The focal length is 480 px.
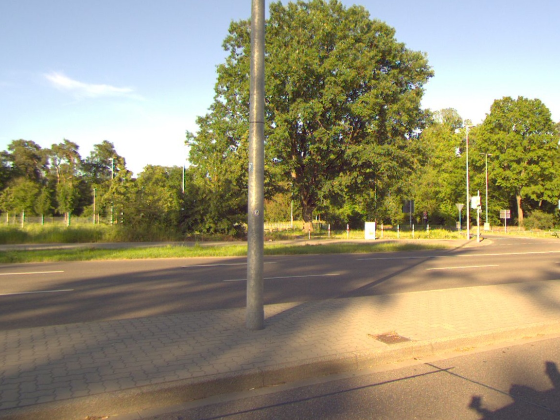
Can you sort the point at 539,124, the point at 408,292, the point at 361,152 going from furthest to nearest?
1. the point at 539,124
2. the point at 361,152
3. the point at 408,292

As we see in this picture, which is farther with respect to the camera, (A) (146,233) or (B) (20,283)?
(A) (146,233)

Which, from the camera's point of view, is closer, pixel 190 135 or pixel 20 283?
pixel 20 283

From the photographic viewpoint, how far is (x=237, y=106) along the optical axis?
41.4 meters

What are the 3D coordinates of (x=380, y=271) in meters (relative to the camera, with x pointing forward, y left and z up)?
(11.40, -2.43, -1.43)

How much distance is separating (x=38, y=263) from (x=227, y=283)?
7.05 metres

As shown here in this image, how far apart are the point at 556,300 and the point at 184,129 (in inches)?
1593

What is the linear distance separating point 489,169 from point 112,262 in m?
73.3

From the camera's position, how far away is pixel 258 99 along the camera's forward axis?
18.1 ft

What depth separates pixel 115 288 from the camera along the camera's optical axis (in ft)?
28.7

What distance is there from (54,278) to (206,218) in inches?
659

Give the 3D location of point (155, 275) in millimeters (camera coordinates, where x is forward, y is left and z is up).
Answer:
(10669, 2723, -1389)

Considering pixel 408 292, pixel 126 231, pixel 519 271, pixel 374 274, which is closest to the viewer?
pixel 408 292

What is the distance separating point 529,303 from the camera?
6940 mm

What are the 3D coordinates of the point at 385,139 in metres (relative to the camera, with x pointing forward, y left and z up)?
(42.17, -9.38, 6.05)

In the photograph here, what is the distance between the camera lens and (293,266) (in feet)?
41.2

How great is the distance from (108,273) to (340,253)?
8.45m

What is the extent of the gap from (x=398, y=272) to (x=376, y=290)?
9.71 feet

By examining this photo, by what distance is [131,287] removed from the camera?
890cm

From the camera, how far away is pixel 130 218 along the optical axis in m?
25.5

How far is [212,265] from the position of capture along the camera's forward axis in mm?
12845

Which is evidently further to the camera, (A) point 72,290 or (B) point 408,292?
(A) point 72,290

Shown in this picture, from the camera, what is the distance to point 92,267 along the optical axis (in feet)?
39.7
